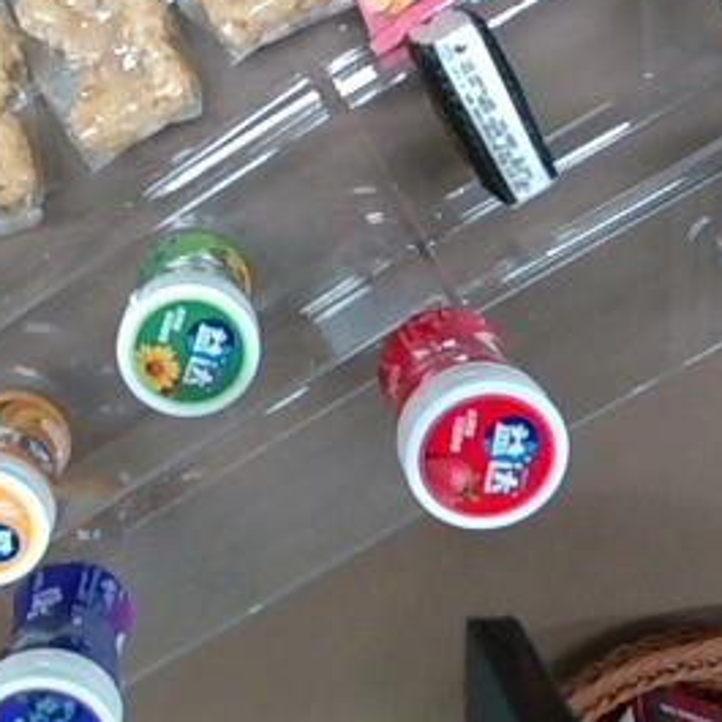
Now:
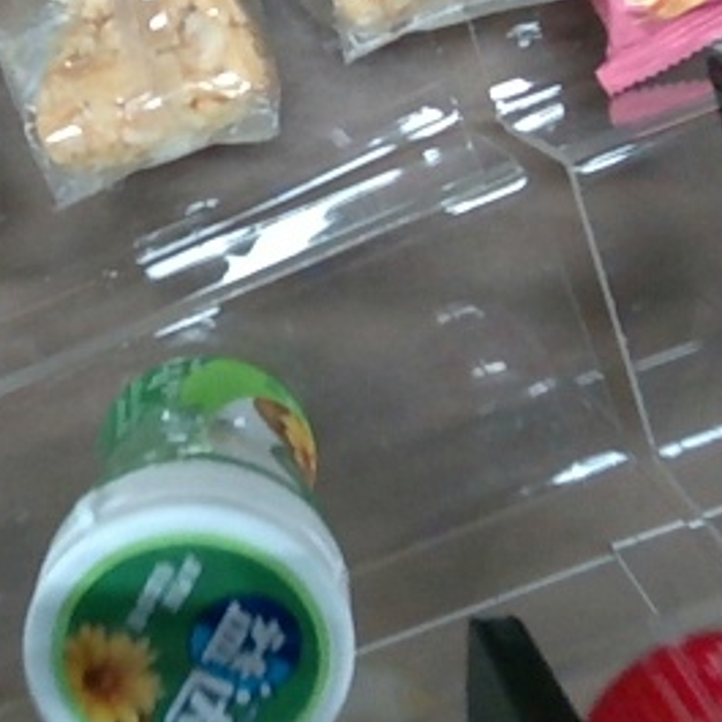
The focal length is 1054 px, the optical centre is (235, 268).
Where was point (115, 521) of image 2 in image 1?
[146, 298]
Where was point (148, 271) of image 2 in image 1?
[148, 198]
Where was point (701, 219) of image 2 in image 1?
hidden
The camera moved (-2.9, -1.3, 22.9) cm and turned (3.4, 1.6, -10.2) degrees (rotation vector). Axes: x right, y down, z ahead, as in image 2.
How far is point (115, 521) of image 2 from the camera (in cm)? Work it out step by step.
In image 1: (146, 298)
Lens distortion: small
Without the rotation = (146, 298) rotated by (-3.4, -1.6, 10.2) degrees = (107, 342)
Parallax in y = 342 - 521 = -179 px
Pixels from centre = 342 - 268 = 74 px
Depth = (focal length * move down - pixels from centre * move ahead) / parallax = (1054 * (-1.3) - 74 * 22.9) / (-179) = (-1370.2 - 1694.6) / (-179) = -3064.8 / (-179) = 17.1 cm
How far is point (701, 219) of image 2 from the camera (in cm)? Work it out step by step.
In image 1: hidden, so can't triangulate
Depth: about 32.3 cm
